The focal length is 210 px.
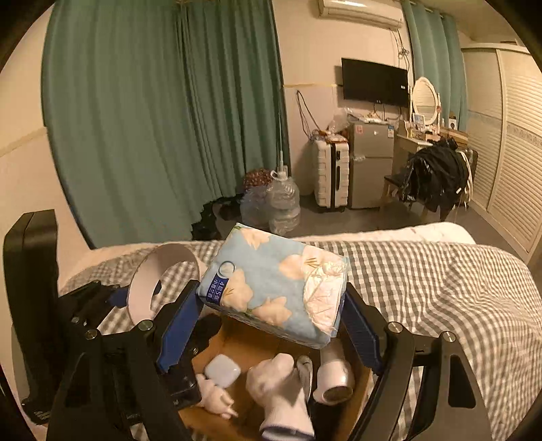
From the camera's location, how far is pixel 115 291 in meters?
0.15

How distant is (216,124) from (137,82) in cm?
104.4

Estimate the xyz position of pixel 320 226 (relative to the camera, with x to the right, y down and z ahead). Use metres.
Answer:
(0.408, -0.010, 1.685)

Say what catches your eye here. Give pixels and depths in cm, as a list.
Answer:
- blue flowered tissue pack (274,289): 10.1 cm
- white hair dryer (334,379): 17.1 cm
- checked bed cover (441,289): 30.1 cm

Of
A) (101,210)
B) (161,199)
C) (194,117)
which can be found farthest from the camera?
(194,117)

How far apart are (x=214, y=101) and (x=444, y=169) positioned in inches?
78.82

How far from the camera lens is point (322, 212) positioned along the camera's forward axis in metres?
1.84

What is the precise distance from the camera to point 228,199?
2216 mm

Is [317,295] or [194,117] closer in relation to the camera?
[317,295]

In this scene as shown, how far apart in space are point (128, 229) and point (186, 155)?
100.5 cm

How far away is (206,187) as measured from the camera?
210.2 cm

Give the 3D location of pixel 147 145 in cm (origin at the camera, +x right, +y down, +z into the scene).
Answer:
(-79.4, -52.6, 110.8)

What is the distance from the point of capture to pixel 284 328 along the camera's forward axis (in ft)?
0.29

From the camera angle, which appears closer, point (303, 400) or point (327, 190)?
point (303, 400)

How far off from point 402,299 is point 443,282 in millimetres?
131

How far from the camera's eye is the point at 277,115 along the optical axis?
186.4cm

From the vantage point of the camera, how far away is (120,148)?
86.2 centimetres

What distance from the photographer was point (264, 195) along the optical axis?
69.22 inches
